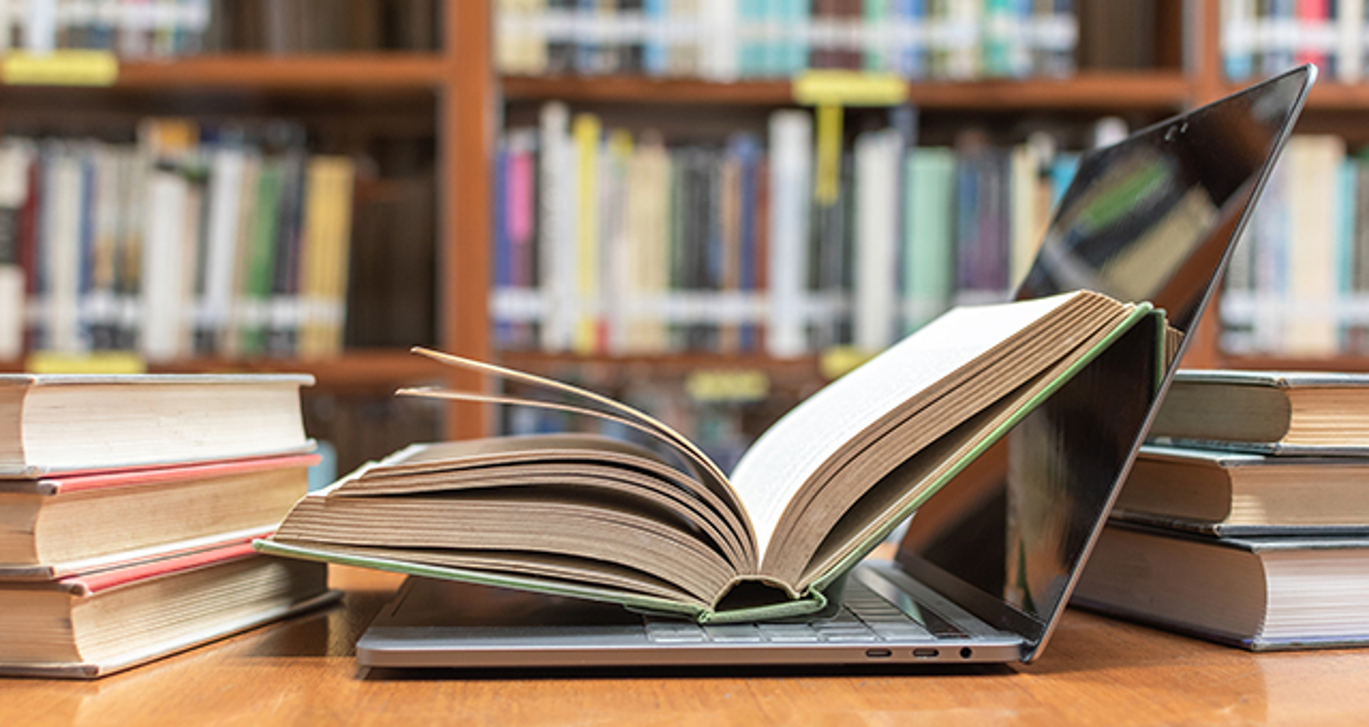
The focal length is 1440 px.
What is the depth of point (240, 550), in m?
0.521
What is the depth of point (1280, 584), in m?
0.498
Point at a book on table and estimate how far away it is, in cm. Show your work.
Pixel: (687, 497)
Opposite edges: (264, 548), (1162, 368)
Apparent span = √((1162 − 264)² + (548 − 368)²) = 916 px
Actual span ≈ 30.8 cm
Depth = focal length × actual span ÷ apparent span = 1440 × 30.8 ÷ 916 = 48.4 cm
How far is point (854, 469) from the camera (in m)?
0.488
